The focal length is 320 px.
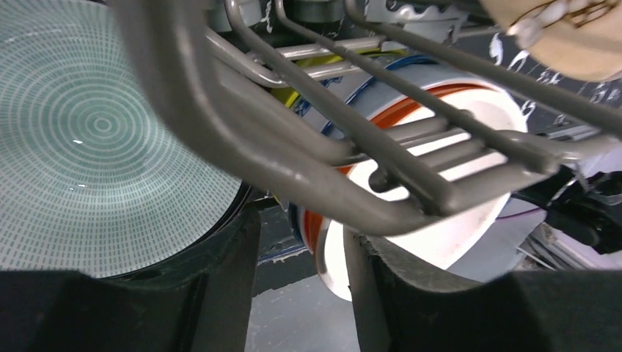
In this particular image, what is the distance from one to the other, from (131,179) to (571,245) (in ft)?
2.74

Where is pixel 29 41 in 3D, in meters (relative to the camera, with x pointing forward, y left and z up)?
(0.108, 0.095, 0.048)

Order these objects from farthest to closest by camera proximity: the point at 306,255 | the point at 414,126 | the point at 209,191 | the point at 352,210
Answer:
the point at 306,255 → the point at 209,191 → the point at 414,126 → the point at 352,210

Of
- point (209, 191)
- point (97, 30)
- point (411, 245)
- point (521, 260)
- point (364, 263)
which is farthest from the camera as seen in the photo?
point (521, 260)

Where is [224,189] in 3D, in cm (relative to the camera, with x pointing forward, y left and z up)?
(14.6, 3.7, -0.5)

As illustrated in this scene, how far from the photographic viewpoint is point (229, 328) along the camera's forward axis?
0.285ft

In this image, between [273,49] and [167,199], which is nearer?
[273,49]

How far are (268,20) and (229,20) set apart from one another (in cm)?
3.4

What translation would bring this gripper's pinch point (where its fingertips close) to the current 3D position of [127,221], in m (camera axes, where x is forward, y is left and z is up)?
(0.002, 0.083, -0.003)

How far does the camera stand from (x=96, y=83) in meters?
0.13

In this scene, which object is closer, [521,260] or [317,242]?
[317,242]

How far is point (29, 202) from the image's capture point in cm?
13.0

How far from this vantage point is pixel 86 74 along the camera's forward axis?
5.05 inches

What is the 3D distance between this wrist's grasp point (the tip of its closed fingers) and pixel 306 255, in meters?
0.18

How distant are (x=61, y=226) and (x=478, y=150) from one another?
16.1cm

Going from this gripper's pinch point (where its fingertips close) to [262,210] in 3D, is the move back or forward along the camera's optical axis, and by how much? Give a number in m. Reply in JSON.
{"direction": "forward", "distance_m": 0.114}

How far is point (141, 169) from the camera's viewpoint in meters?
0.16

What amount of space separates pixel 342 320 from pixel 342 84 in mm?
429

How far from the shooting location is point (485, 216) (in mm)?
177

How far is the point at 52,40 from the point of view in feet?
0.37

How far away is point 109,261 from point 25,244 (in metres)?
0.03

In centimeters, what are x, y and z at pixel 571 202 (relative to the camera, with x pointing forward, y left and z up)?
(37.0, -31.5, -2.7)

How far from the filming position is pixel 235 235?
0.11 m

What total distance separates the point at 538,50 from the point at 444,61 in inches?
1.39

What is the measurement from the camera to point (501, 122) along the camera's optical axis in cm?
14.1

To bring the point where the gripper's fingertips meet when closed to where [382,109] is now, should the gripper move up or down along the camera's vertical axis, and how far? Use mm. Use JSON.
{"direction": "up", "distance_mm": 44}

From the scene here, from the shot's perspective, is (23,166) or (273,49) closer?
(273,49)
